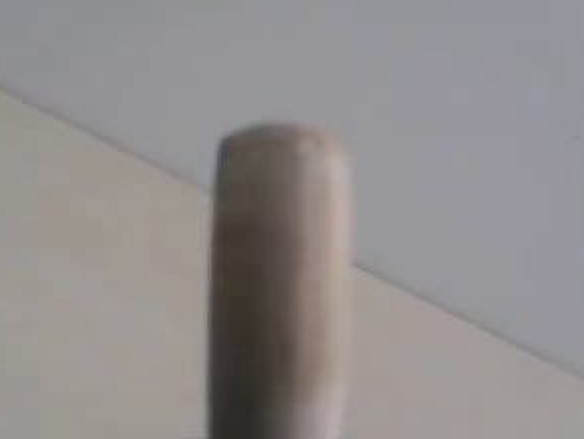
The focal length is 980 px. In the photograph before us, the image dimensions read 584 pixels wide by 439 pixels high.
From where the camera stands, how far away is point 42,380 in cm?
36.4

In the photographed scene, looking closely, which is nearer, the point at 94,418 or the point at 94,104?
the point at 94,418

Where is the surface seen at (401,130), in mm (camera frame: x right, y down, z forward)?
(55, -45, 499)

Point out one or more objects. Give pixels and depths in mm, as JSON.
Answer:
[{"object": "handle", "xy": [278, 322], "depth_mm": 73}]

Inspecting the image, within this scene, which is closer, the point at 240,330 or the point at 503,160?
the point at 240,330

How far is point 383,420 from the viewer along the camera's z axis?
44.8 centimetres

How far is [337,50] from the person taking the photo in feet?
1.57

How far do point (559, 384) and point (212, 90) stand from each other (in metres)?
0.25

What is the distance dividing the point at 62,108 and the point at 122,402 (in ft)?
0.62

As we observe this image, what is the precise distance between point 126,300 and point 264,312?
0.36 meters

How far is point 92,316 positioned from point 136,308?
2.4 centimetres

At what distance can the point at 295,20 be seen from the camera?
1.550ft

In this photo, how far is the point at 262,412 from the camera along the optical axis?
0.08 metres

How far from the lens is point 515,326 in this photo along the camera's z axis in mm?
557

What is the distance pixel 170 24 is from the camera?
47.6 centimetres

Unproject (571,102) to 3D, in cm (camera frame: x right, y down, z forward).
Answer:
(13.5, -5.7, 48.6)

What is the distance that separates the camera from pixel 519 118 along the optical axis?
0.49m

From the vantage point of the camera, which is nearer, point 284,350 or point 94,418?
point 284,350
